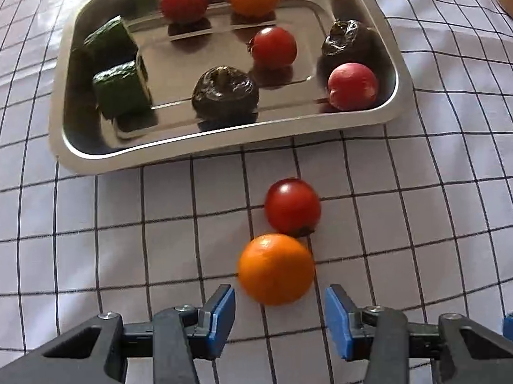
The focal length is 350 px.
Would a block dropped immediately to the image-left of the red tomato at column 291, row 203 crowd the space between the red tomato at column 291, row 203 and the dark grid?
1. no 2. yes
-> 1. no
If the dark grid and the orange at column 275, row 266 were swept rightward together in the camera's view, which of the dark grid or the orange at column 275, row 266 would be at the back, liable to be bumped from behind?
1. the orange 2. the dark grid
-> 1. the orange
